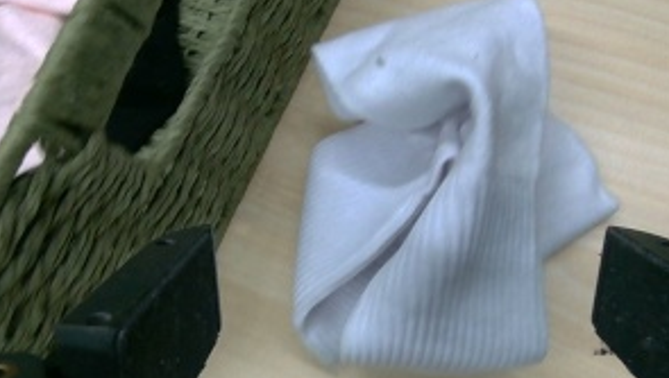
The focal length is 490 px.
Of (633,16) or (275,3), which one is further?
(633,16)

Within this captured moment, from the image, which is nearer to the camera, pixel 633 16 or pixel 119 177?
pixel 119 177

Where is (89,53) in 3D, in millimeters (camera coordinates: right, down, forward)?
(-59, -33, 125)

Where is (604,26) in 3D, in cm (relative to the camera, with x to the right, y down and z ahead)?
(12.2, -7.4, 21.9)

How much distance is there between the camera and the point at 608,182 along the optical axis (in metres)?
0.200

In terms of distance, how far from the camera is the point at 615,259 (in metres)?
0.087

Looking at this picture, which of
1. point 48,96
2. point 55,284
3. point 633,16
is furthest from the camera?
point 633,16

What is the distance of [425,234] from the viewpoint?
15.6 centimetres

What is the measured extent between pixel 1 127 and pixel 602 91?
27.1 cm

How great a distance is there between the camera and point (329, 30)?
0.244 metres

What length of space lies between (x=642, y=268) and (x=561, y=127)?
12.9 centimetres

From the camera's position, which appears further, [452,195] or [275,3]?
[275,3]

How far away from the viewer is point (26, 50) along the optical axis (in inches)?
9.44

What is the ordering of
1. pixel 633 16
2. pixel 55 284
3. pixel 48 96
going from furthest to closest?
pixel 633 16
pixel 55 284
pixel 48 96

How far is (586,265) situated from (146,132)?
0.206m

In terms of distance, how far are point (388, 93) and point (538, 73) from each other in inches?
2.09

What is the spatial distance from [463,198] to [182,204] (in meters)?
0.100

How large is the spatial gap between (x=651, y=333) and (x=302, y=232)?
136 millimetres

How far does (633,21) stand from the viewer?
0.713 ft

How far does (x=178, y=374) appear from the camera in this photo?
3.10 inches

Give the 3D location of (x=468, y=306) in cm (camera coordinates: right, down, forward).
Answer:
(4.7, 4.1, 16.6)

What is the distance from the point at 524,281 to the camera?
172 mm

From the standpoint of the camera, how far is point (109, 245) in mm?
156
